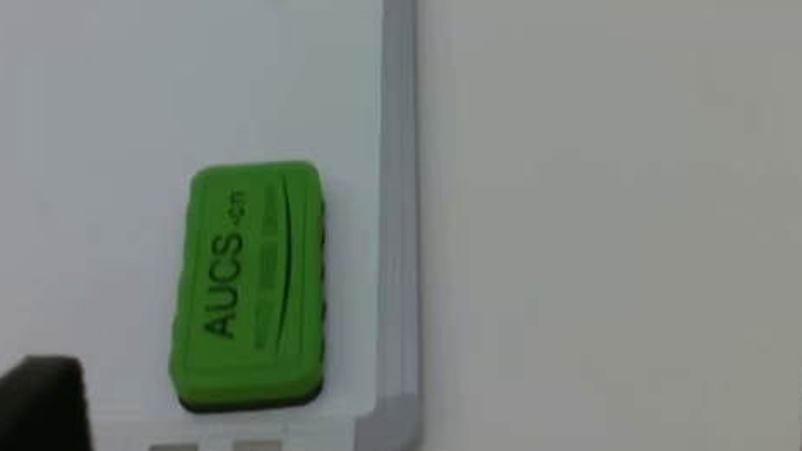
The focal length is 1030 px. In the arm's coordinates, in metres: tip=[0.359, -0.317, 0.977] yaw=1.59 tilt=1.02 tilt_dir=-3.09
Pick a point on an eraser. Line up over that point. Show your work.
Eraser: pixel (247, 285)
Going straight down, the gripper lands: below the picture
Error right in the picture ≈ -0.085 m
Error up in the picture ≈ 0.151 m
Picture right, in the arm's axes = (cos(yaw), sin(yaw)) = (cos(1.59), sin(1.59)) = (-0.019, 1.000)
Picture up, in the arm's axes = (-sin(yaw), cos(yaw)) = (-1.000, -0.019)
Move = error right * picture right + error up * picture up = -0.085 * (-0.019, 1.000) + 0.151 * (-1.000, -0.019) = (-0.149, -0.088) m
Goal = tip + move = (0.359, -0.317) + (-0.149, -0.088) = (0.210, -0.405) m
Distance to move = sqrt((-0.149)^2 + (-0.088)^2) = 0.173 m
Already lined up (within 0.02 m)? 0.173 >= 0.02, so no
